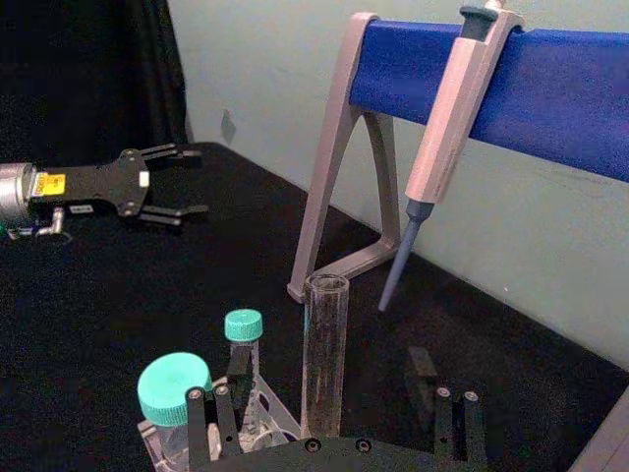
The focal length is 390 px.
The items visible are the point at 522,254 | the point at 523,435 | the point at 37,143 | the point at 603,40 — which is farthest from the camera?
the point at 37,143

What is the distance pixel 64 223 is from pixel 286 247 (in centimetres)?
25.6

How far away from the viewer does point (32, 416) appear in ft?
0.995

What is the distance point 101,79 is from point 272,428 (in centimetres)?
87.9

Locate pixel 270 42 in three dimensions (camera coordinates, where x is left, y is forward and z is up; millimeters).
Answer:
(64, 601, 302)

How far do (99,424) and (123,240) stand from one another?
0.283 metres

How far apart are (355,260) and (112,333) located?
27.1 cm

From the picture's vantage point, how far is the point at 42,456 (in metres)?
0.275

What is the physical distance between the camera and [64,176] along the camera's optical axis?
35.0 cm

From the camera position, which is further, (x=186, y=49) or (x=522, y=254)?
(x=186, y=49)

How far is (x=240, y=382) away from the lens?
0.146m

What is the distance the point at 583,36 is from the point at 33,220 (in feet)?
1.389

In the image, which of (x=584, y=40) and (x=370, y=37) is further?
(x=370, y=37)

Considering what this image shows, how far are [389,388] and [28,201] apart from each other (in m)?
0.348

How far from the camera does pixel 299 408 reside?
314 millimetres

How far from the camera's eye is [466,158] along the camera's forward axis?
403 millimetres

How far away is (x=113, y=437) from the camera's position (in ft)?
0.947

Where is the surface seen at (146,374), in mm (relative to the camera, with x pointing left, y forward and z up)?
(82, 192, -69)

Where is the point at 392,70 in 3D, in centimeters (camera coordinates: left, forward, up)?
(-6.3, 29.9, 12.9)

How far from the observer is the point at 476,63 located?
8.79 inches

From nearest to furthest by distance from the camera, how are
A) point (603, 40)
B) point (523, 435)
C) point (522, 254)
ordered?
point (603, 40), point (523, 435), point (522, 254)

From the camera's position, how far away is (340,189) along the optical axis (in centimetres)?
58.7

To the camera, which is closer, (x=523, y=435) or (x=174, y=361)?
(x=174, y=361)
